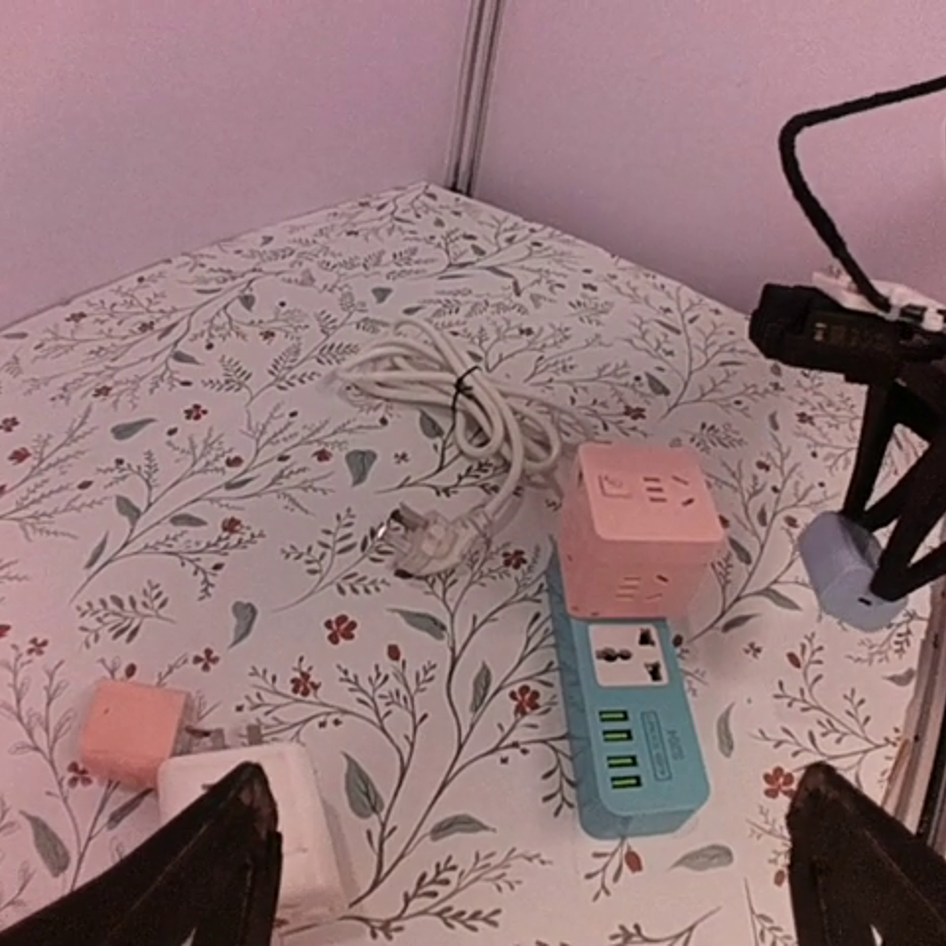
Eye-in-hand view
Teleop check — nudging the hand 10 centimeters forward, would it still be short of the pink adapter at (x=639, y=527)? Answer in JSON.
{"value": true}

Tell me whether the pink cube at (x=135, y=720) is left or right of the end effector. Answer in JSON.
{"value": "left"}

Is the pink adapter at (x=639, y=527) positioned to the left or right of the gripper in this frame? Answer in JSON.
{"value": "right"}

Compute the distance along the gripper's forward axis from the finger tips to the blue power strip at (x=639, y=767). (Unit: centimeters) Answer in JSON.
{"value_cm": 11.7}

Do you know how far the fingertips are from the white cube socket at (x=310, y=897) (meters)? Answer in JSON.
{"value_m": 0.139}

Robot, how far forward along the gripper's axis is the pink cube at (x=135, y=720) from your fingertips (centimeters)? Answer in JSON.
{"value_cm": 10.1}

